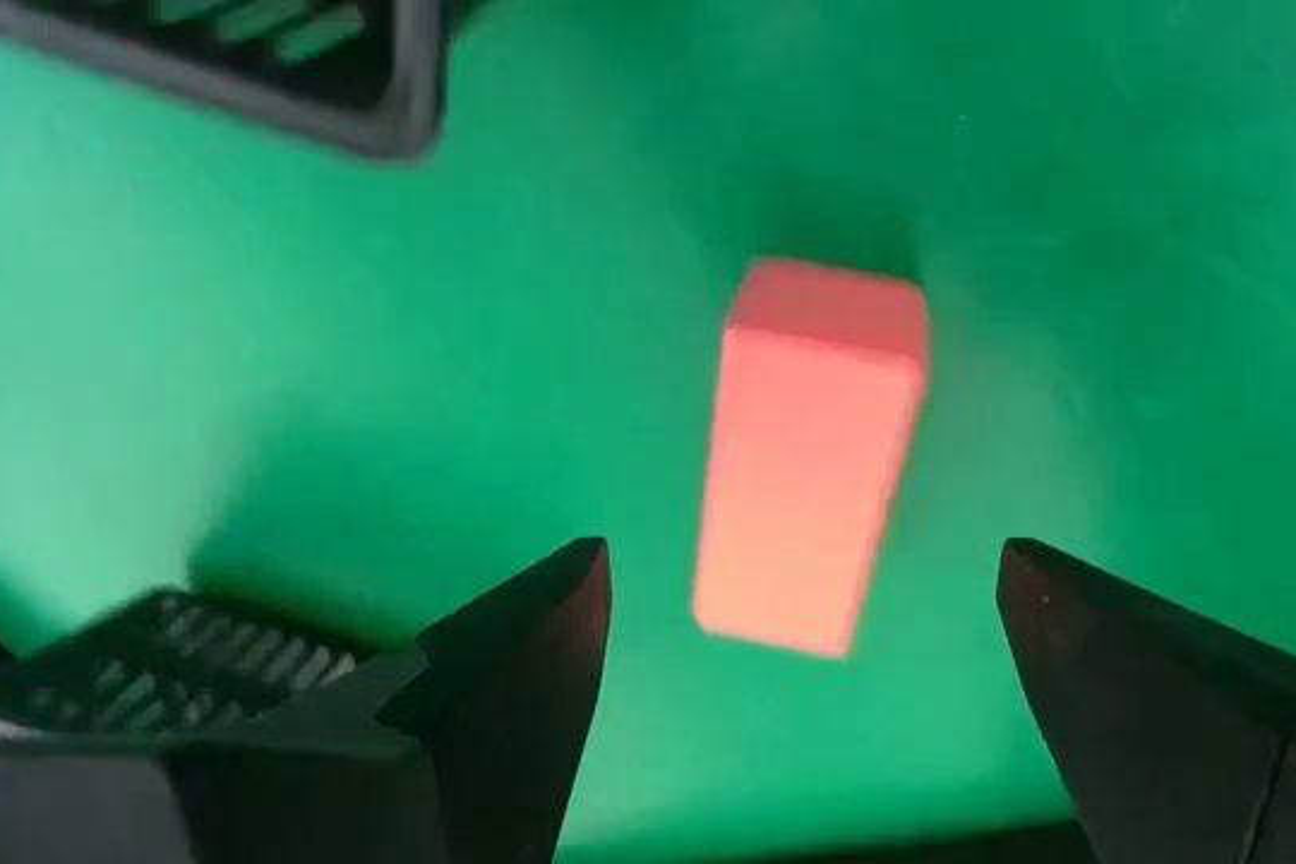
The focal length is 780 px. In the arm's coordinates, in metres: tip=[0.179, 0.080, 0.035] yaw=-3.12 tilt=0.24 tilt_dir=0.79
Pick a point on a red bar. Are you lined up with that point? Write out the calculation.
Red bar: pixel (810, 457)
Spot straight below the gripper: (833, 493)
Offset right in the picture ≈ -0.004 m
Offset up in the picture ≈ 0.006 m
Picture right, in the arm's axes = (cos(yaw), sin(yaw)) = (cos(-3.12), sin(-3.12)) = (-1.000, -0.022)
Picture up, in the arm's axes = (-sin(yaw), cos(yaw)) = (0.022, -1.000)
Move = offset right * picture right + offset up * picture up = -0.004 * (-1.000, -0.022) + 0.006 * (0.022, -1.000) = (0.004, -0.006) m
New position = tip + move = (0.179, 0.080) + (0.004, -0.006) = (0.183, 0.074) m
Length of the move = sqrt(0.004^2 + (-0.006)^2) = 0.007 m
Lined up (within 0.02 m)? 0.007 < 0.02, so yes
